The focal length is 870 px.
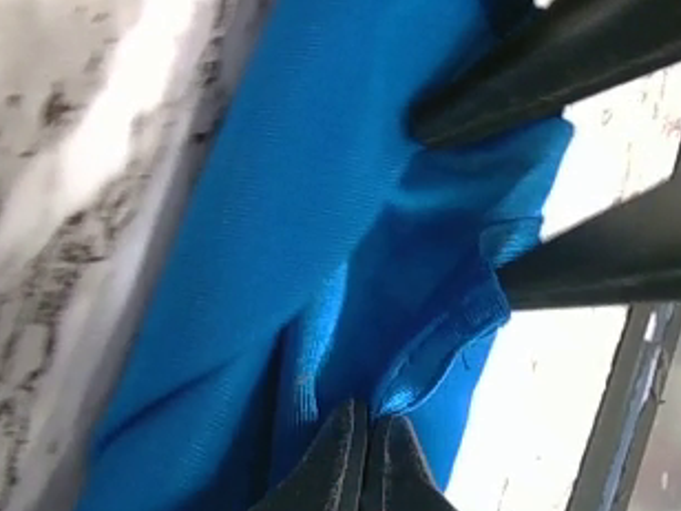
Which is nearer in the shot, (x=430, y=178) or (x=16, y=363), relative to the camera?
(x=16, y=363)

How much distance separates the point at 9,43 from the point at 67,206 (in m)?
0.02

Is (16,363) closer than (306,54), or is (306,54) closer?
(16,363)

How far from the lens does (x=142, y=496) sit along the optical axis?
11.1 centimetres

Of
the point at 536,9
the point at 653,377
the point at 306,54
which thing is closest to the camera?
the point at 306,54

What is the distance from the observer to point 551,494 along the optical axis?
0.34 m

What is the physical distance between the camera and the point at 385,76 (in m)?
0.13

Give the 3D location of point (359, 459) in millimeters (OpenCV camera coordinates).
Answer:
(3, 27, 114)

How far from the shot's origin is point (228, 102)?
0.13 meters

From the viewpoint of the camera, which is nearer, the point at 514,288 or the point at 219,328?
the point at 219,328

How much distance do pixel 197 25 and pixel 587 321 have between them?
24.2 cm

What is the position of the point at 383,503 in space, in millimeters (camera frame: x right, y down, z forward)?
(5, 28, 97)

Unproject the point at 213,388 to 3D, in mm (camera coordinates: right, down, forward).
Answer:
(-17, 18, 116)

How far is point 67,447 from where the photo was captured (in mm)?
111

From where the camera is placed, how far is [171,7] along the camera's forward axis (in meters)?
0.11

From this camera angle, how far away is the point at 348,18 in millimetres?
125

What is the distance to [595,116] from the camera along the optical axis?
11.04 inches

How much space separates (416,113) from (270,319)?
0.04m

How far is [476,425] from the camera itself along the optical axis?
24.1 centimetres

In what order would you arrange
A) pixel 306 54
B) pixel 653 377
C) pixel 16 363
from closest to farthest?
pixel 16 363, pixel 306 54, pixel 653 377

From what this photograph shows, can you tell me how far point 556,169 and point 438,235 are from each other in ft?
0.10

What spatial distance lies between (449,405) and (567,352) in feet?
0.54

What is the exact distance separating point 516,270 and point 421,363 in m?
0.03
